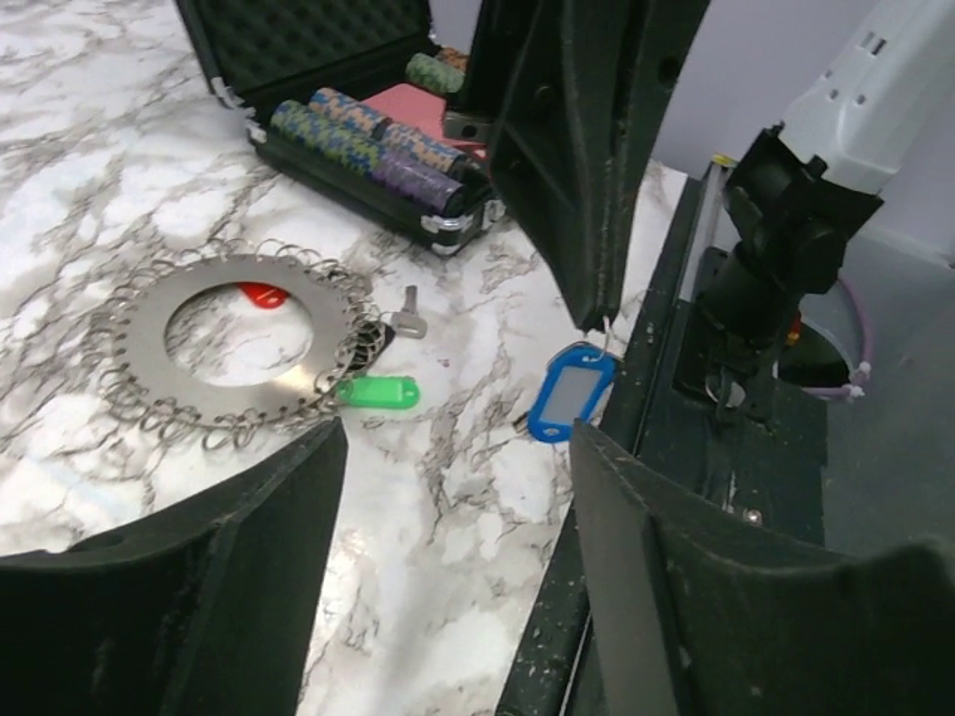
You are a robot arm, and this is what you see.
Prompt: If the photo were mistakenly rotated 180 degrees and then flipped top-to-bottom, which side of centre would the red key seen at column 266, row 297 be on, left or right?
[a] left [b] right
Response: b

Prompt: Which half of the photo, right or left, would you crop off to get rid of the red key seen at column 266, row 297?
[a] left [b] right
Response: a

